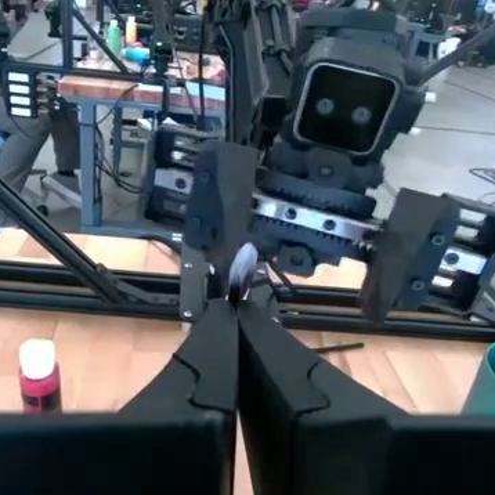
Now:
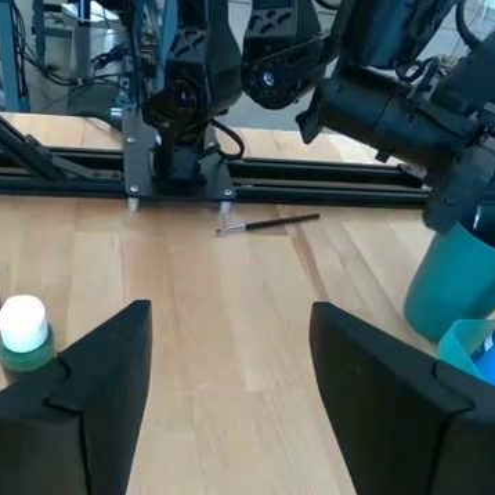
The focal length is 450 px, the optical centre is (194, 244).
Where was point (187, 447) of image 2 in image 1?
out of view
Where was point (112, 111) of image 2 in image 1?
[173, 236]
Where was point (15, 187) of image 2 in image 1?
[85, 306]
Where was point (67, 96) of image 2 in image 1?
[136, 202]
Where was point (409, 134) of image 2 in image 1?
moved
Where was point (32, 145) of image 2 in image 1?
[101, 273]
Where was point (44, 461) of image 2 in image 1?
on the gripper
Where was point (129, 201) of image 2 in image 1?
[182, 324]
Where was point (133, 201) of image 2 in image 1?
[186, 325]
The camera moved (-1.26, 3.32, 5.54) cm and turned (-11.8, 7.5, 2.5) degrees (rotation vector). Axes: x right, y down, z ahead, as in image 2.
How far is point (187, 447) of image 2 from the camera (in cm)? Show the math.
Same point in image 1: out of view, so can't triangulate
Estimated depth ≈ 31.4 cm
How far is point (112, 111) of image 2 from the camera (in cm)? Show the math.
Same point in image 1: (173, 236)
Lens distortion: small
Without the rotation = (173, 236) rotated by (11.8, -7.5, -2.5) degrees = (109, 143)
Shift in y = 143 − 111 = 32 px
Pixels from centre = 143 − 244 = -101 px
Depth = (focal length × move down − pixels from centre × move ahead) ÷ shift = (450 × 3.32 − (-101) × 5.54) ÷ 32 = (1494 − (-559.54)) ÷ 32 = 2053.54 ÷ 32 = 64.2 cm
